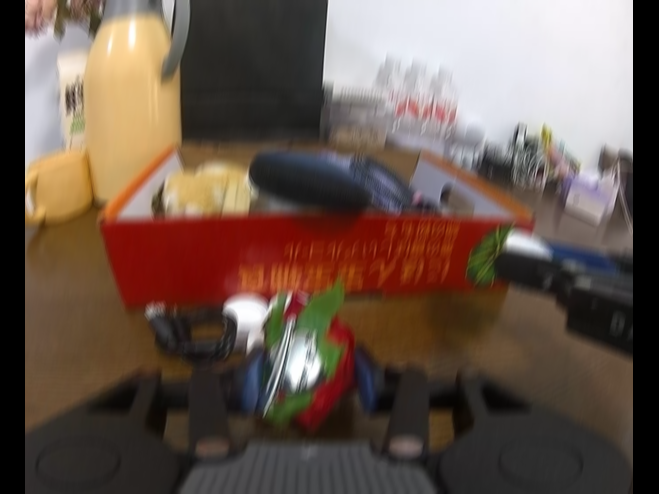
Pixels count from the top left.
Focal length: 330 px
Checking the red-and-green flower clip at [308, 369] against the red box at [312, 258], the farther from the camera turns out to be the red box.
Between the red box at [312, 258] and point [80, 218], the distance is 325 millimeters.
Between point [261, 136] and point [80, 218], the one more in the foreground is point [80, 218].
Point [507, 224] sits 232 millimeters from the camera.
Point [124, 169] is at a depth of 350 millimeters.
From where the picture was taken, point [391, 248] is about 219 millimeters away.
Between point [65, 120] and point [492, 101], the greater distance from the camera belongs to point [492, 101].
